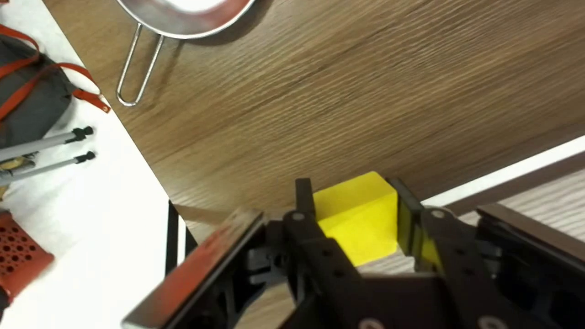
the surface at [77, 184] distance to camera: 113.6 cm.
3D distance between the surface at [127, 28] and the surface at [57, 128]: 99.6 cm.
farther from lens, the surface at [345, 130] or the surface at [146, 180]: The surface at [146, 180].
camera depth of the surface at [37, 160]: 112.4 cm.
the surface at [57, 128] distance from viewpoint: 108.2 cm.
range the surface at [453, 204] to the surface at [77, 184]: 120.6 cm.
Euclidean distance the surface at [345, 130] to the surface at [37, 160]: 122.3 cm.
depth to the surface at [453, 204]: 30.7 cm.
